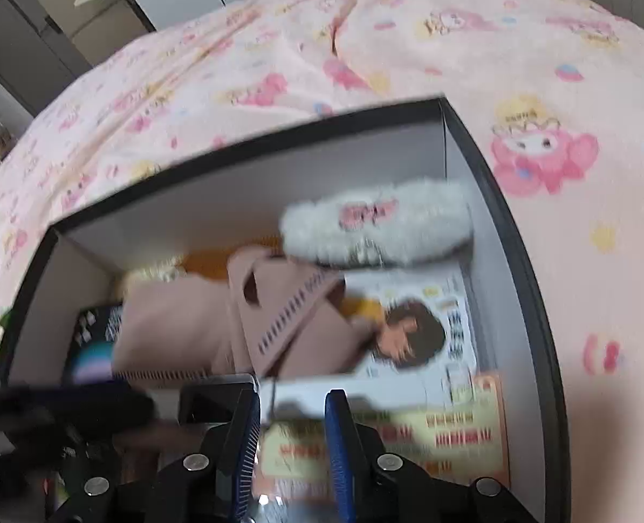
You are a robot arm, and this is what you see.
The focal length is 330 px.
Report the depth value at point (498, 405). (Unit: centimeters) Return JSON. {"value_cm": 11.4}
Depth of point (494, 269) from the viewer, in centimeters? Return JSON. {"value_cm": 11.9}
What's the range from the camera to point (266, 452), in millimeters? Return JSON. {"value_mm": 127}
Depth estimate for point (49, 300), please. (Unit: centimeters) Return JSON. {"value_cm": 19.8}
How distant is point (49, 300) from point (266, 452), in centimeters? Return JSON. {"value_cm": 21.2}
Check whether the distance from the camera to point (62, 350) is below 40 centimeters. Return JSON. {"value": true}
